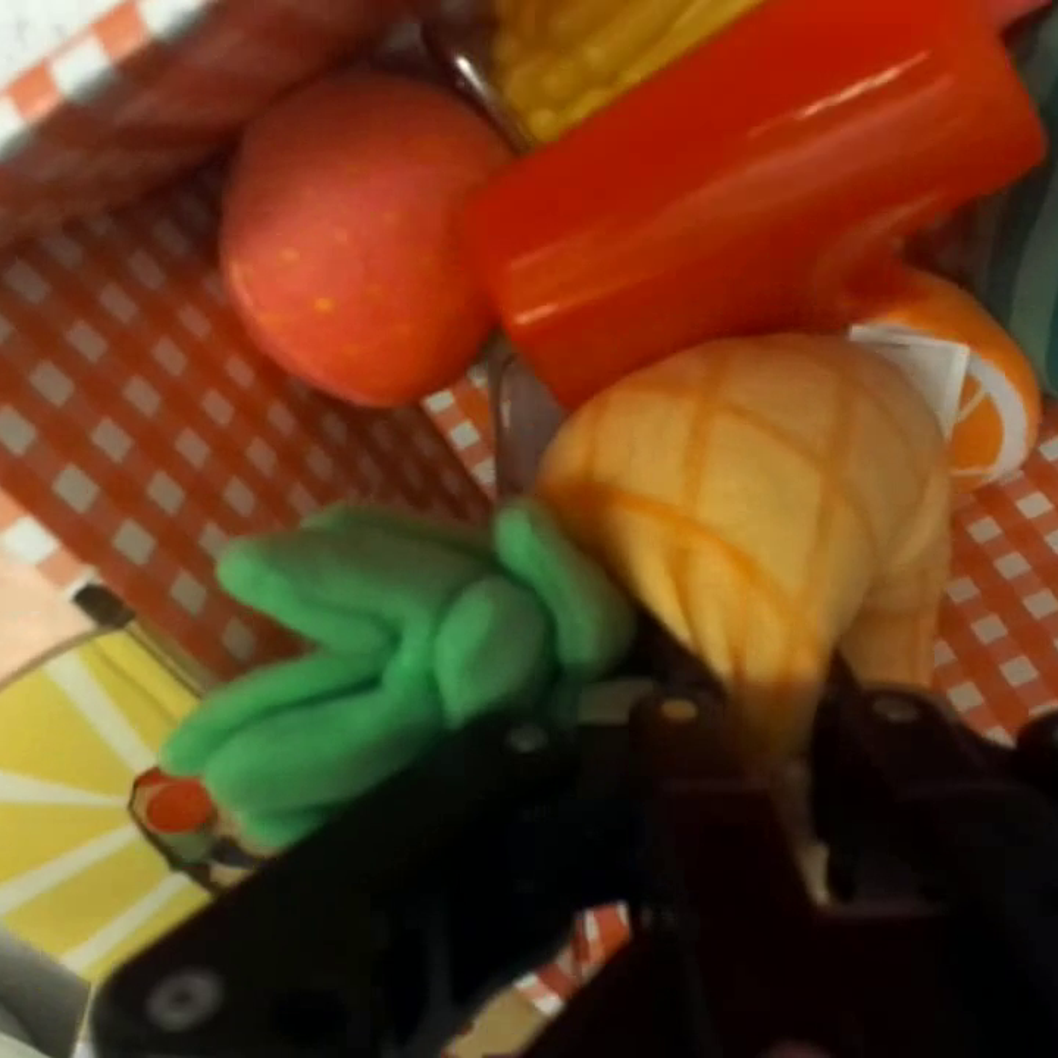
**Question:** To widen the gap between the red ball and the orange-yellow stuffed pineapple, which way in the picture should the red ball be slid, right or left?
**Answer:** left

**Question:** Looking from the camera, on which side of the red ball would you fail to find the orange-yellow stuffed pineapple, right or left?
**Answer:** left

